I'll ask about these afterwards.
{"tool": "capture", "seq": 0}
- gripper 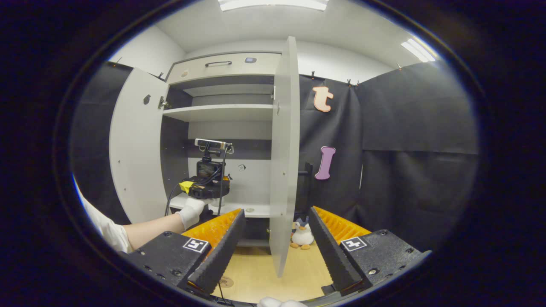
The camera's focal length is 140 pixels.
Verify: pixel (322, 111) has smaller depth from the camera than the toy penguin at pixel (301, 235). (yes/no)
no
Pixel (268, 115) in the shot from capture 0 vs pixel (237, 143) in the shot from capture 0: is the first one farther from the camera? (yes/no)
no
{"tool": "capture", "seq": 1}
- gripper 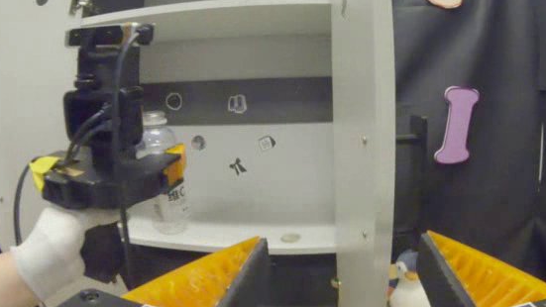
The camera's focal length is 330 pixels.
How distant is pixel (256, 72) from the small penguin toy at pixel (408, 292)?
72.4 cm
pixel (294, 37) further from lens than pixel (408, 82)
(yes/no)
no
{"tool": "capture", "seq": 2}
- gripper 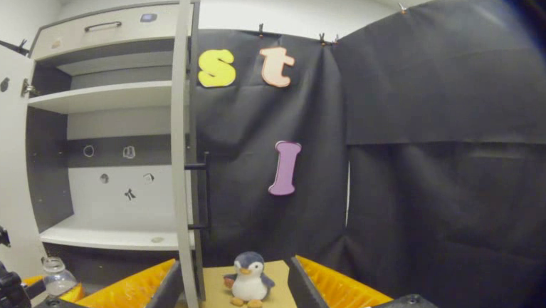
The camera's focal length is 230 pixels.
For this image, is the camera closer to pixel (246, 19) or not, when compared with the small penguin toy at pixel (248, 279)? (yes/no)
no
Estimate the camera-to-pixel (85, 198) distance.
62.2 cm
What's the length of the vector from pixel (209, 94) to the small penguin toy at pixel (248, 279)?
95.8 cm
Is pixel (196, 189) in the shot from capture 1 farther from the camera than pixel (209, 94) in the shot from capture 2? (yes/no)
no
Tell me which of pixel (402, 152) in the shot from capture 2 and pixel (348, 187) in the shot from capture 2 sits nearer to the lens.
pixel (402, 152) in the shot from capture 2
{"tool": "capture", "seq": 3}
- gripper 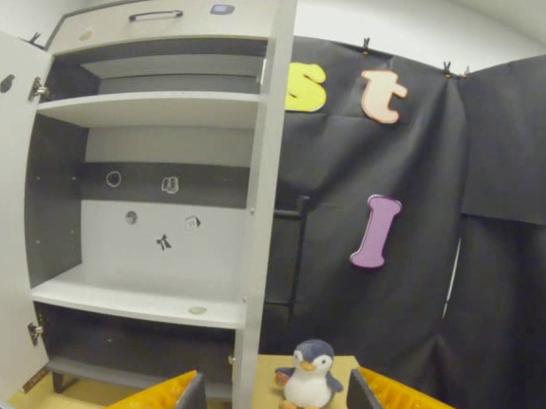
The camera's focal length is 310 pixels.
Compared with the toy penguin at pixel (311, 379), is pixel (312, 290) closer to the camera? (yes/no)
no
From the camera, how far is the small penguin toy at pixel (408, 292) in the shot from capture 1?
68.0 cm
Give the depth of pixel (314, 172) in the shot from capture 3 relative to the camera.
111.0 cm
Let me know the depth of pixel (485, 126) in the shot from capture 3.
92.5 cm
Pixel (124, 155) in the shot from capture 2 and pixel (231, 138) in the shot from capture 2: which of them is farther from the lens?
pixel (231, 138) in the shot from capture 2
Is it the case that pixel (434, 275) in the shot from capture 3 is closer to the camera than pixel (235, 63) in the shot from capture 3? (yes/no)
no
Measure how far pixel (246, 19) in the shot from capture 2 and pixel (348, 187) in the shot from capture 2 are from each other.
123.5 cm
